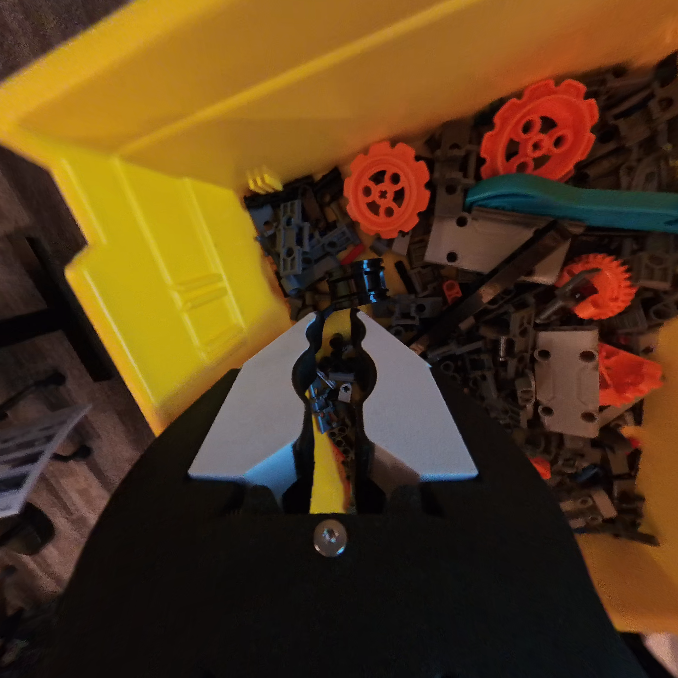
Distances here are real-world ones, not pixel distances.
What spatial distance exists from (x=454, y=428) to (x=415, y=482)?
0.063 ft

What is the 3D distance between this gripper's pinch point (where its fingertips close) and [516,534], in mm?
117

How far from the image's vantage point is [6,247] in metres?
1.016

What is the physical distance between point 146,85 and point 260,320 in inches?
3.61

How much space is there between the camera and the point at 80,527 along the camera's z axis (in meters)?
1.611

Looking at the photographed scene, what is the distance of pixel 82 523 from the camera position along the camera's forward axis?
1.594 metres

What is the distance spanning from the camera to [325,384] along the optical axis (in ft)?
0.606

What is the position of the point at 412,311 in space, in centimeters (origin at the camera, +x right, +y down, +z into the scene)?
(3.8, -1.4, 14.9)

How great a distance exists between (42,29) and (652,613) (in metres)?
1.502

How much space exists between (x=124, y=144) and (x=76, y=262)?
0.036 metres

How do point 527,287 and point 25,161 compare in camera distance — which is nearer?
point 527,287

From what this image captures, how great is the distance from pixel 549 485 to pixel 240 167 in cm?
24.4

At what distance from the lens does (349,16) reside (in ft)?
0.194

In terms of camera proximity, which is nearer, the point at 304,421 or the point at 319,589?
the point at 319,589

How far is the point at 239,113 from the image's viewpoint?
0.265ft

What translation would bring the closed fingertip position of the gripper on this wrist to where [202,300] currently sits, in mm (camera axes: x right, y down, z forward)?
(-52, 0, -44)

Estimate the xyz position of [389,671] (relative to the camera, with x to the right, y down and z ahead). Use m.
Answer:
(0.007, 0.044, 0.037)

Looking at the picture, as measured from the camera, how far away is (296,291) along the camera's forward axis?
161 mm

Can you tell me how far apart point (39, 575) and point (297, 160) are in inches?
123.51

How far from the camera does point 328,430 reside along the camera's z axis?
0.626 ft

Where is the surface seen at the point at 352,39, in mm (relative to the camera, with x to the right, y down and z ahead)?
(3, -68, 65)

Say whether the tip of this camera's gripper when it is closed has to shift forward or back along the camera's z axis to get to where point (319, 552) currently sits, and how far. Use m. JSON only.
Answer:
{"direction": "back", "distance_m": 0.104}

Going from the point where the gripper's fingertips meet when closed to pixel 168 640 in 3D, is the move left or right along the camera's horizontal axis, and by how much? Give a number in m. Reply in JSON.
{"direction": "left", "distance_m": 0.023}

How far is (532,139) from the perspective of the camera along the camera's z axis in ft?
0.366

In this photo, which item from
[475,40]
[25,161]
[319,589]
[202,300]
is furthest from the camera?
[25,161]

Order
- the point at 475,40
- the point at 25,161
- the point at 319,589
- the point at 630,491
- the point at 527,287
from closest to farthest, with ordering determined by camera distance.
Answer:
the point at 319,589, the point at 475,40, the point at 527,287, the point at 630,491, the point at 25,161
